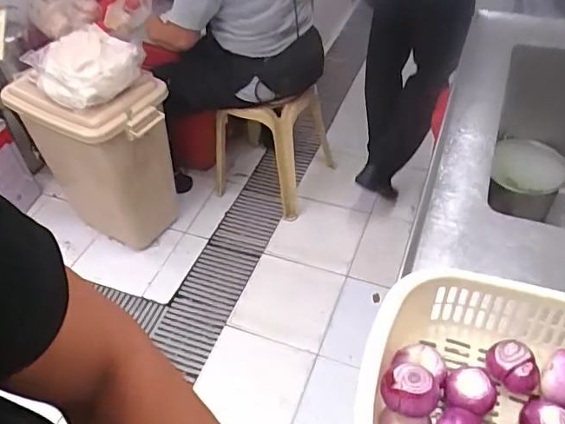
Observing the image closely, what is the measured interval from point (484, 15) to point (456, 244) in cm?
69.6

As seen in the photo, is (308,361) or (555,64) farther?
(308,361)

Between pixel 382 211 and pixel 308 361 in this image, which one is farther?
pixel 382 211

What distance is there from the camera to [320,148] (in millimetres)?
2006

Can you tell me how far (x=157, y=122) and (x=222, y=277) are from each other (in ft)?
1.87

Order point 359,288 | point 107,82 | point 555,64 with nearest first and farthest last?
point 555,64 → point 107,82 → point 359,288

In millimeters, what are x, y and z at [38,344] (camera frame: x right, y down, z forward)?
(-135, 73, 288)

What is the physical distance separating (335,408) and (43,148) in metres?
1.22

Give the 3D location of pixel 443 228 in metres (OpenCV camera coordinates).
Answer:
(0.222, 0.022, 0.735)

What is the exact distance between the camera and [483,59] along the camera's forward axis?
105.8 cm

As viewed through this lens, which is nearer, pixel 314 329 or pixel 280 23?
pixel 280 23

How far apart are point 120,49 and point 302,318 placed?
36.89 inches

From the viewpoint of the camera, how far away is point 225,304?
168.4 cm

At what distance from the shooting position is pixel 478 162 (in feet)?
2.73

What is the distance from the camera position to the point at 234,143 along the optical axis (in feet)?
6.64

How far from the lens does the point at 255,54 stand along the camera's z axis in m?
1.49

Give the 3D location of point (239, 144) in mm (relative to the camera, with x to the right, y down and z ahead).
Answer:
(-169, -260, 2042)

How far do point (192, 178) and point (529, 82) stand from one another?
51.30 inches

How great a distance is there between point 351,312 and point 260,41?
832 millimetres

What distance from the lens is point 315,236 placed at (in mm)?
1826

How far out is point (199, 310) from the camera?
5.491 ft

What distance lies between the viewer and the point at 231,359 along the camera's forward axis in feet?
5.08

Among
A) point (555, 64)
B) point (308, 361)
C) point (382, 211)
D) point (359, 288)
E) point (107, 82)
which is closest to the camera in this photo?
point (555, 64)
